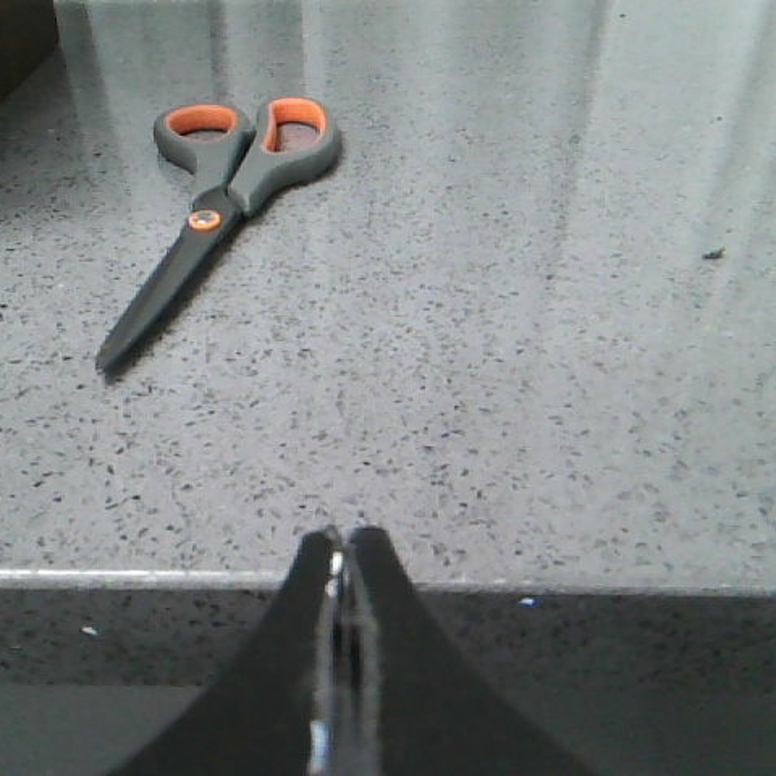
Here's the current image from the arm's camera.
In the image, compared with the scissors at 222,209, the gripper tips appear lower.
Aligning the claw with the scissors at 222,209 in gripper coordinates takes 4.1 centimeters to the left and 2.6 centimeters up.
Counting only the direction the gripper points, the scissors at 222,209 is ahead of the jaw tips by 18.4 centimeters.
